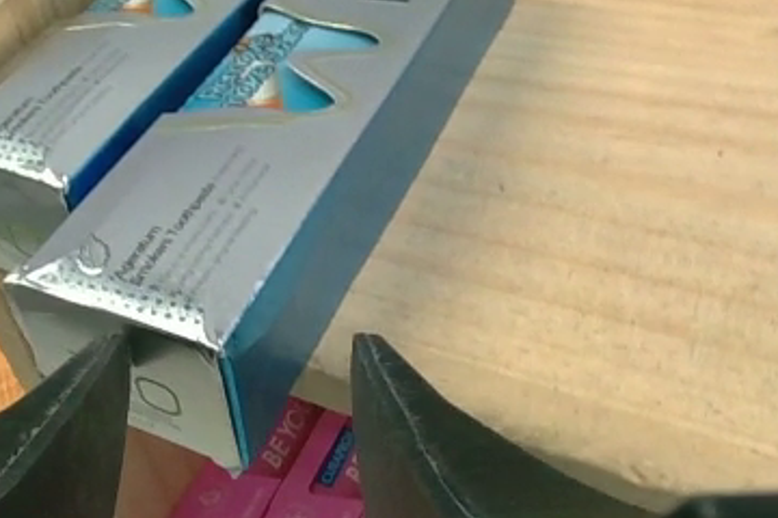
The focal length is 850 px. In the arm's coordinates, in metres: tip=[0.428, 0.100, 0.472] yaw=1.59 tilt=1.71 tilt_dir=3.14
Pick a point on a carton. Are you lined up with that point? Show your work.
Carton: at (14, 160)
Going straight down, the gripper lands at: (237, 354)
Error right in the picture ≈ -0.047 m
Error up in the picture ≈ 0.050 m
Picture right, in the arm's axes = (cos(yaw), sin(yaw)) = (cos(1.59), sin(1.59)) = (-0.019, 1.000)
Picture up, in the arm's axes = (-sin(yaw), cos(yaw)) = (-1.000, -0.019)
Move = error right × picture right + error up × picture up = -0.047 × (-0.019, 1.000) + 0.050 × (-1.000, -0.019) = (-0.049, -0.048) m
Target = tip + move = (0.428, 0.100) + (-0.049, -0.048) = (0.379, 0.052) m
Distance to move = √((-0.049)² + (-0.048)²) = 0.069 m
Lined up (within 0.02 m)? 0.069 ≥ 0.02, so no
